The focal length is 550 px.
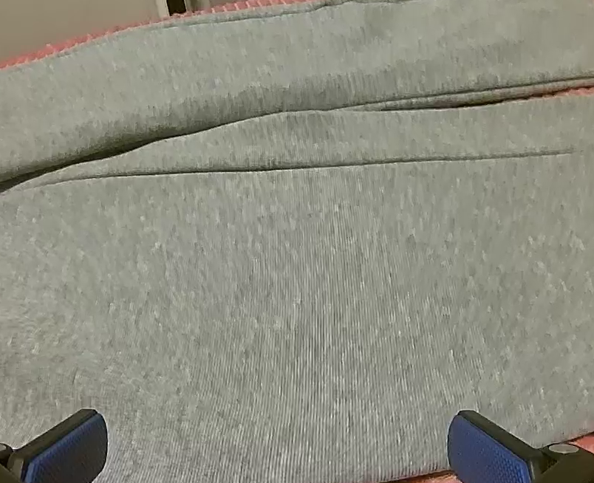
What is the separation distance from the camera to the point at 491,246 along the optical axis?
0.27 meters

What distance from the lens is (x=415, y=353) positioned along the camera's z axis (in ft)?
0.73

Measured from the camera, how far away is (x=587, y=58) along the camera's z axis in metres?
0.43

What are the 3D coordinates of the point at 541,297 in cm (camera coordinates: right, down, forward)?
(11.4, 2.5, 24.0)

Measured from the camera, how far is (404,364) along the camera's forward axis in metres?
0.22

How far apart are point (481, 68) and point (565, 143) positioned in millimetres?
115

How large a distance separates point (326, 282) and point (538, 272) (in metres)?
0.10

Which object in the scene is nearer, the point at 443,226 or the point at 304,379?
the point at 304,379

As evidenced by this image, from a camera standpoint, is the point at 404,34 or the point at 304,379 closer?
the point at 304,379

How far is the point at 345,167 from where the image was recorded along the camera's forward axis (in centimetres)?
31.5

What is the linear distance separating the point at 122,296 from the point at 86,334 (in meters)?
0.03

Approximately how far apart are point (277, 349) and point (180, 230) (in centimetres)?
9.1

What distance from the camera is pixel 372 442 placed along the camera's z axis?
0.20 m

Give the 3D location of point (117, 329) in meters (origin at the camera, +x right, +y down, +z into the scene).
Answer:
(-0.081, 0.039, 0.239)

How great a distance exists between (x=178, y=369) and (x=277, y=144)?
16.4cm

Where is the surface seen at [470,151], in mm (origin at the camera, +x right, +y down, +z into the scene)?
(107, -57, 328)

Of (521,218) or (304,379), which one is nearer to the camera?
(304,379)

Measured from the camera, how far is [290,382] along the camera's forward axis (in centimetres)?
21.4

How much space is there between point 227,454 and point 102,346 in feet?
0.25

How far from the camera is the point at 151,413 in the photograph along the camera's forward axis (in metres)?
0.21

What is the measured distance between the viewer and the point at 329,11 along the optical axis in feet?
1.73

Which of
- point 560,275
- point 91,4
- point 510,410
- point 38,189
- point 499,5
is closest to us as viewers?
point 510,410

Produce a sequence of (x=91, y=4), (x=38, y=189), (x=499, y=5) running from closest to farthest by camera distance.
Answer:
(x=38, y=189) → (x=499, y=5) → (x=91, y=4)
